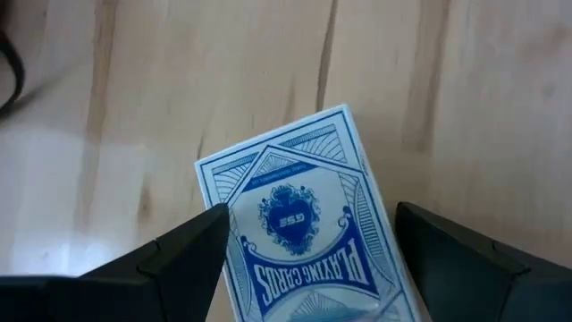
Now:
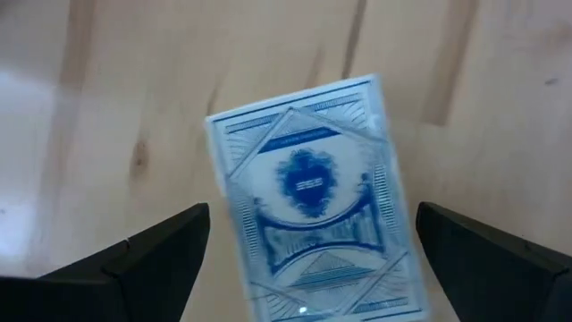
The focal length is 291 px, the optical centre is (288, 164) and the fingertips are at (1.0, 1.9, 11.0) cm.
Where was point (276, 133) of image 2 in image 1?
[257, 171]
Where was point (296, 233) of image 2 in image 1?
[283, 271]
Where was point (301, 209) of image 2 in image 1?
[286, 246]
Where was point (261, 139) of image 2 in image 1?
[243, 178]
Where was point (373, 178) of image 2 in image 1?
[356, 210]
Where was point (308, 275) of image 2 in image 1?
[299, 317]
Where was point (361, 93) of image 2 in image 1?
[334, 124]
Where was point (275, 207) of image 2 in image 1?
[261, 245]
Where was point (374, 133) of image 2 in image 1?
[351, 163]
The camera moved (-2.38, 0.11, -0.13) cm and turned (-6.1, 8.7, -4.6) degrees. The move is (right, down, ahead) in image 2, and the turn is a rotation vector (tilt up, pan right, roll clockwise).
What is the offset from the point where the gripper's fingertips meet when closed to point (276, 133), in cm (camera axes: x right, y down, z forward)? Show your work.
Same point in image 1: (257, 171)
Lens distortion: small
Corrected for the turn = (257, 171) rotated by (6.1, -8.7, 4.6) degrees = (212, 135)
Parallax in x = 212 - 276 = -64 px
Pixels from centre = 212 - 288 = -76 px
Depth = (focal length · move right - pixels from centre · move ahead) / parallax = (291 · (-2.38) - (-76) · (-0.13)) / (-64) = (-692.58 - 9.88) / (-64) = -702.46 / (-64) = 11.0 cm
Right of the camera = (x - centre x) · depth / focal length = (276 - 288) · 11.0 / 291 = -0.5 cm
Down from the camera = (y - centre y) · depth / focal length = (133 - 164) · 11.0 / 291 = -1.2 cm
From the fingertips = (right, down, depth) - fingertips = (-0.5, -1.2, 11.0) - (1.0, 1.9, 11.0) = (-1.5, -3.1, 0.0) cm
Between the fingers? no
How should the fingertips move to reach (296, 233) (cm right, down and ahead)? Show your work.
Same point in image 1: (283, 271)
Lens distortion: small
Corrected for the turn = (283, 271) rotated by (6.1, -8.7, 4.6) degrees = (232, 236)
Parallax in x = 232 - 296 = -64 px
Pixels from centre = 232 - 288 = -56 px
Depth = (focal length · move right - pixels from centre · move ahead) / parallax = (291 · (-2.38) - (-56) · (-0.13)) / (-64) = (-692.58 - 7.28) / (-64) = -699.86 / (-64) = 10.9 cm
Right of the camera = (x - centre x) · depth / focal length = (296 - 288) · 10.9 / 291 = 0.3 cm
Down from the camera = (y - centre y) · depth / focal length = (233 - 164) · 10.9 / 291 = 2.6 cm
From the fingertips = (right, down, depth) - fingertips = (0.3, 2.6, 10.9) - (1.0, 1.9, 11.0) = (-0.7, 0.7, -0.1) cm
Between the fingers? yes
